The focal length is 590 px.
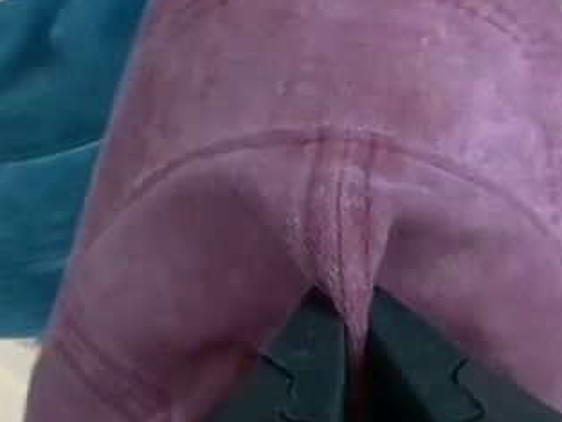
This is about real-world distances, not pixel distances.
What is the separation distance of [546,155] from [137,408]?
96 mm

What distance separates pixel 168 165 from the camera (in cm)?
11.0

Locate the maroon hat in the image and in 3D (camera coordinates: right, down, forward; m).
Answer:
(395, 114), at (0.021, -0.018, 0.105)

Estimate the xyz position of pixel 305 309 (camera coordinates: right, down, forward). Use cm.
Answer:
(0.4, 1.5, 9.0)

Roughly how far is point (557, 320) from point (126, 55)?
0.21m

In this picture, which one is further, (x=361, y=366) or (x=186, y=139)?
(x=186, y=139)

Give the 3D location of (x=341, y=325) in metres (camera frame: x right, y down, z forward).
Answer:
(0.009, 0.016, 0.084)

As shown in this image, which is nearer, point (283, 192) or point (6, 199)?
point (283, 192)

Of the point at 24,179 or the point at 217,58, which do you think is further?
the point at 24,179

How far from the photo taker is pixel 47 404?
117 millimetres

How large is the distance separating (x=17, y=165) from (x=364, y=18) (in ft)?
0.64

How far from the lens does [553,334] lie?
10.6 centimetres

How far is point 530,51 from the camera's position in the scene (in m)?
0.13

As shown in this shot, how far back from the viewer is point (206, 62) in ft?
0.39

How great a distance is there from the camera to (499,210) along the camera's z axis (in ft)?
0.34

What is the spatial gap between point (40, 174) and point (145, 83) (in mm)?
147

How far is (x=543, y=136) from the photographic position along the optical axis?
0.396 feet

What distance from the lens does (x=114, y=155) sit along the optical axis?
12.4 cm
